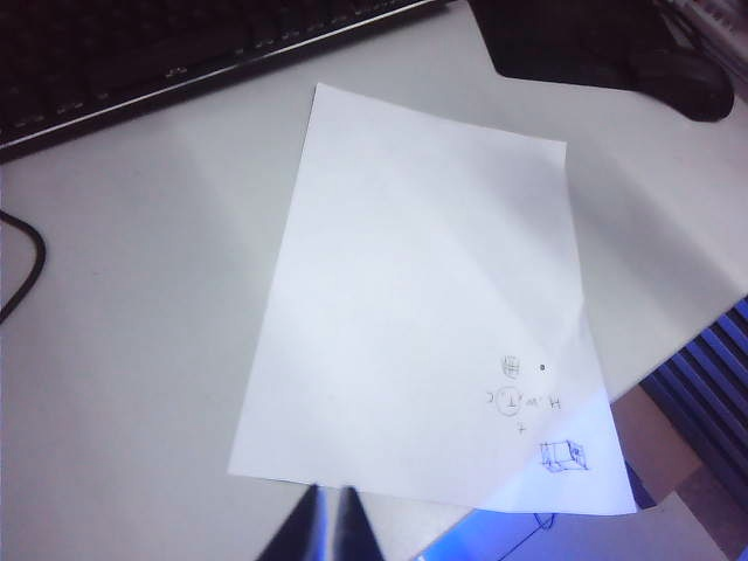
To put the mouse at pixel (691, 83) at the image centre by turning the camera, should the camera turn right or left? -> right
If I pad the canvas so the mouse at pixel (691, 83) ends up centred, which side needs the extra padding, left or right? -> right
